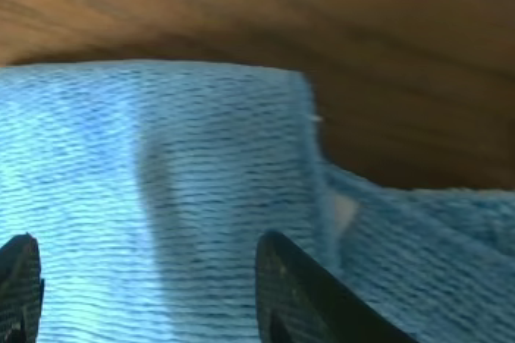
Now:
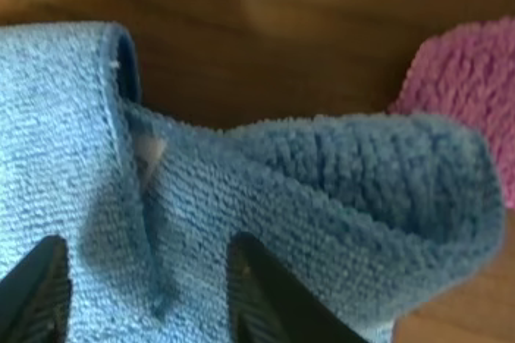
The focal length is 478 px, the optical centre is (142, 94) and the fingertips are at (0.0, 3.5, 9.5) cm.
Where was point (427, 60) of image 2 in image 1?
out of view
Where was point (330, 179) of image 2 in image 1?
out of view
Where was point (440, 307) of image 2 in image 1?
out of view
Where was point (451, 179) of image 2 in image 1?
out of view
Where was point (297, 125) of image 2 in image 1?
[504, 198]
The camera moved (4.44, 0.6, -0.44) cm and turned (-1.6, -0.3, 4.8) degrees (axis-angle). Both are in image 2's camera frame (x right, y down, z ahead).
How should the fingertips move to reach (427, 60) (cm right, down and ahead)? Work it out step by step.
In image 1: out of view, so can't triangulate
Estimated depth ≈ 12.0 cm
Right of the camera = (x - centre x) · depth / focal length = (427 - 142) · 12.0 / 478 = 7.2 cm
Down from the camera = (y - centre y) · depth / focal length = (60 - 94) · 12.0 / 478 = -0.9 cm
From the fingertips = (right, down, depth) - fingertips = (7.2, -0.9, 12.0) - (0.0, 3.5, 9.5) = (7.2, -4.4, 2.5) cm
Between the fingers? no
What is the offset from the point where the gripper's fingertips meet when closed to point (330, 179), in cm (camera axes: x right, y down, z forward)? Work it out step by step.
In image 1: out of view, so can't triangulate
Estimated depth ≈ 9.7 cm
Right of the camera = (x - centre x) · depth / focal length = (330 - 142) · 9.7 / 478 = 3.8 cm
Down from the camera = (y - centre y) · depth / focal length = (179 - 94) · 9.7 / 478 = 1.7 cm
From the fingertips = (right, down, depth) - fingertips = (3.8, 1.7, 9.7) - (0.0, 3.5, 9.5) = (3.8, -1.8, 0.2) cm
Between the fingers? maybe
